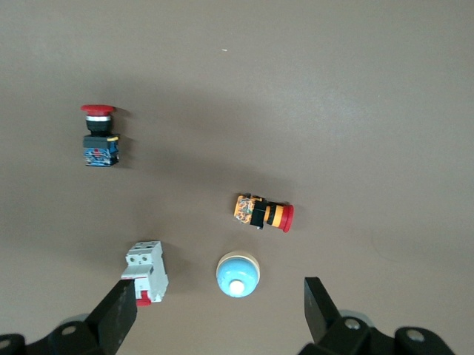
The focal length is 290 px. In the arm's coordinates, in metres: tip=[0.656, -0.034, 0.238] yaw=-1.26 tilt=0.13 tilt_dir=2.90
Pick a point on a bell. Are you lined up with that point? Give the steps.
Bell: pixel (238, 274)
Where the gripper would land: (240, 182)
Offset right in the image ≈ -0.003 m
Offset up in the image ≈ -0.124 m
Image right, in the arm's axes = (cos(yaw), sin(yaw)) = (cos(-1.26), sin(-1.26)) = (0.306, -0.952)
Image up, in the arm's axes = (-sin(yaw), cos(yaw)) = (0.952, 0.306)
Move = offset right * image right + offset up * image up = -0.003 * (0.306, -0.952) + (-0.124) * (0.952, 0.306) = (-0.119, -0.035) m
Goal = tip + move = (0.656, -0.034) + (-0.119, -0.035) = (0.537, -0.069) m
Distance to move = sqrt((-0.119)^2 + (-0.035)^2) = 0.124 m
Lined up (within 0.02 m)? 0.124 >= 0.02, so no
